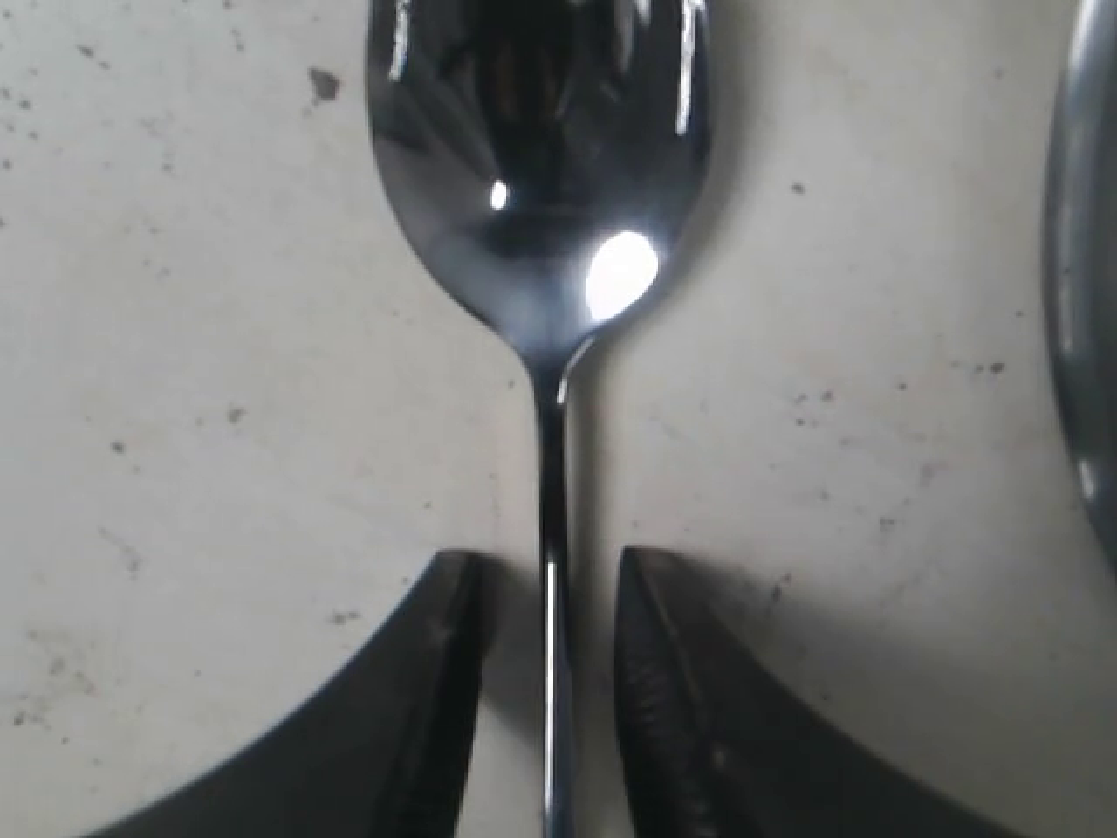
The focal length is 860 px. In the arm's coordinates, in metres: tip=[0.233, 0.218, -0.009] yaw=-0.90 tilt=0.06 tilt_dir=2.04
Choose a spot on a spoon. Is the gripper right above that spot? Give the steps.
Spoon: at (545, 126)
Going straight down, the gripper lands at: (552, 612)
Offset right in the picture ≈ -0.002 m
Offset up in the picture ≈ 0.065 m
Picture right, in the arm's axes = (cos(yaw), sin(yaw)) = (cos(-0.90), sin(-0.90)) = (0.622, -0.783)
Picture up, in the arm's axes = (-sin(yaw), cos(yaw)) = (0.783, 0.622)
Move = offset right × picture right + offset up × picture up = -0.002 × (0.622, -0.783) + 0.065 × (0.783, 0.622) = (0.050, 0.042) m
Target = tip + move = (0.233, 0.218) + (0.050, 0.042) = (0.283, 0.260) m
Length of the move = √(0.050² + 0.042²) = 0.065 m
Lined up (within 0.02 m)? 0.065 ≥ 0.02, so no
